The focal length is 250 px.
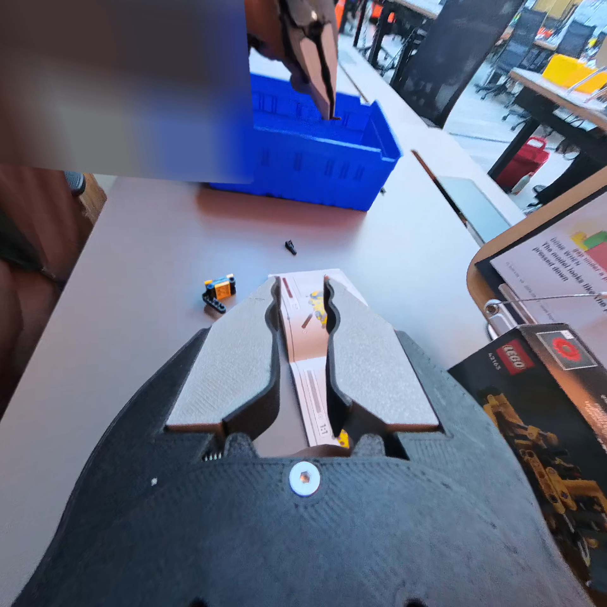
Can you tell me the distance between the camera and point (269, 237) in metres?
0.364

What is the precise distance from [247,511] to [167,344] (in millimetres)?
242

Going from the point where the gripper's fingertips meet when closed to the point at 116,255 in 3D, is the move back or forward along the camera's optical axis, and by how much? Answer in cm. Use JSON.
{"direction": "forward", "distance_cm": 14.9}

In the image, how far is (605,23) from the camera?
3336 millimetres

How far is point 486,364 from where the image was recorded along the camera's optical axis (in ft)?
0.667

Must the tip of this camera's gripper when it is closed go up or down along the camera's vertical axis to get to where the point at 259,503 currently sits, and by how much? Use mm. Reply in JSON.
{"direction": "down", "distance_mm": 50}

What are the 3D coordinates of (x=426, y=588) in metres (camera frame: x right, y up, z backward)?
(0.018, -0.042, -0.038)

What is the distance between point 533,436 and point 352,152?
0.357 metres

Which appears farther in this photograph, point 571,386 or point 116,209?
point 116,209

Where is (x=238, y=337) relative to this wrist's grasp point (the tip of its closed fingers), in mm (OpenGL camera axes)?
(-23, -26, 62)

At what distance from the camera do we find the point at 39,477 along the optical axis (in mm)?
181

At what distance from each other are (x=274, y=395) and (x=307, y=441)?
17.6 cm

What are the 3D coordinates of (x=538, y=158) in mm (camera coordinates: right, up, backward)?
(2094, 1292, -2266)

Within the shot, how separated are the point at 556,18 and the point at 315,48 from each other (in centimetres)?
643.1

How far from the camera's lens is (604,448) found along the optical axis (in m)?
0.137

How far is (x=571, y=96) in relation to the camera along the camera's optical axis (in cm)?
143.1

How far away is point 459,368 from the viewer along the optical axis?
0.234 m

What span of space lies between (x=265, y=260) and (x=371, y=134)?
13.24 inches

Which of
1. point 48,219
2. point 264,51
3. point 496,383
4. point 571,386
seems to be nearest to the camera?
point 571,386

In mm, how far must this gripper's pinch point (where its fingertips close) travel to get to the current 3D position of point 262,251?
209

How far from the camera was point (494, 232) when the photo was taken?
475mm

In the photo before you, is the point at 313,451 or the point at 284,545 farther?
the point at 313,451

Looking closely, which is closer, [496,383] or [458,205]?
[496,383]

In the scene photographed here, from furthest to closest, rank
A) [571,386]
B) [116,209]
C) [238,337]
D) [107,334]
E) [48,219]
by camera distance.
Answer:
[116,209], [48,219], [107,334], [571,386], [238,337]

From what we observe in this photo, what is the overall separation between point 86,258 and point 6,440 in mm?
186

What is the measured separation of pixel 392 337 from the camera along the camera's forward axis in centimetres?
9.1

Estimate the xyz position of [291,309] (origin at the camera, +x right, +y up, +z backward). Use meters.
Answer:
(-0.013, -0.007, -0.269)
